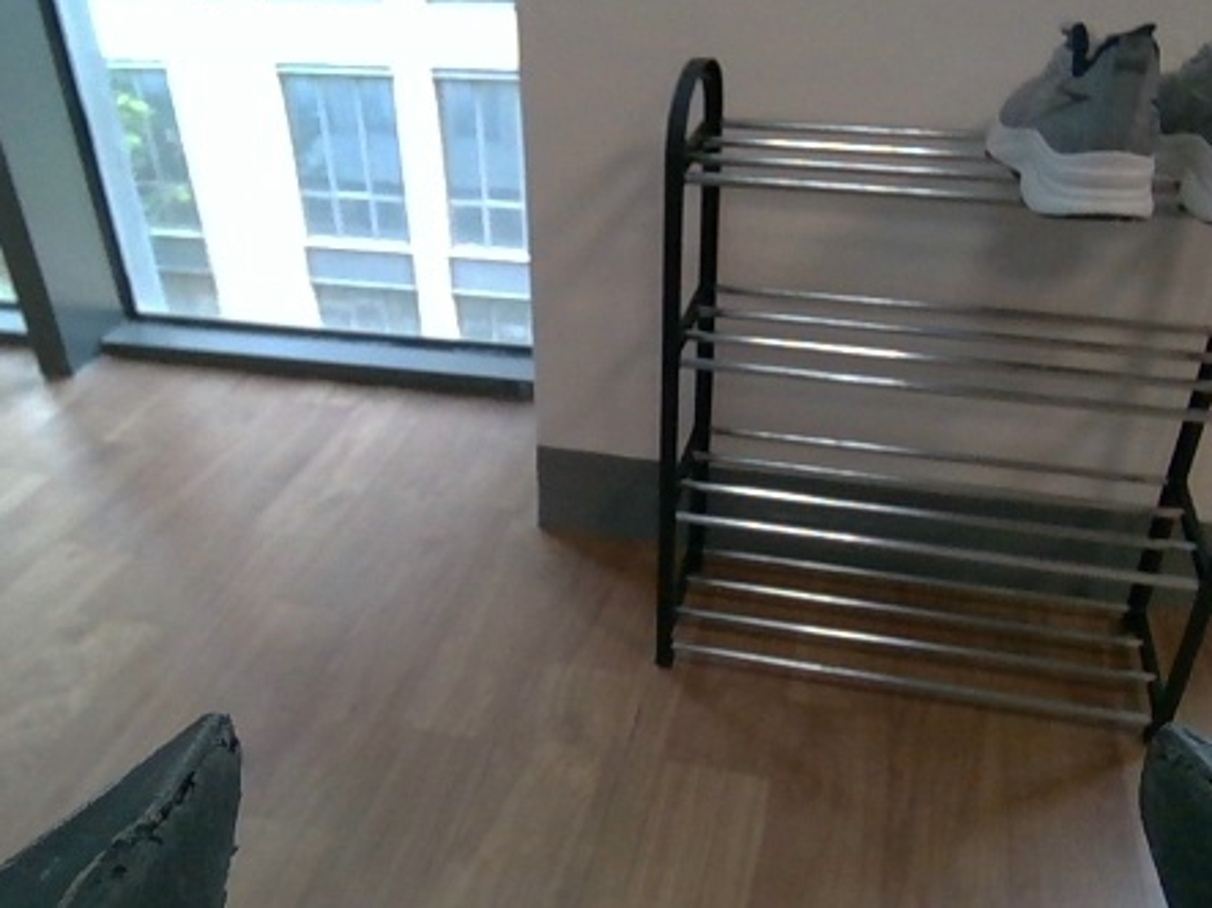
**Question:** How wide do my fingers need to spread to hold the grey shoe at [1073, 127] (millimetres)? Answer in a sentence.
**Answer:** The grey shoe at [1073, 127] has a width of 105 millimetres.

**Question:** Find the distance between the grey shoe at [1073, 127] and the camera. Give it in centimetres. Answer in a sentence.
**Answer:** From the viewpoint of this photo, the grey shoe at [1073, 127] is 69.8 centimetres away.

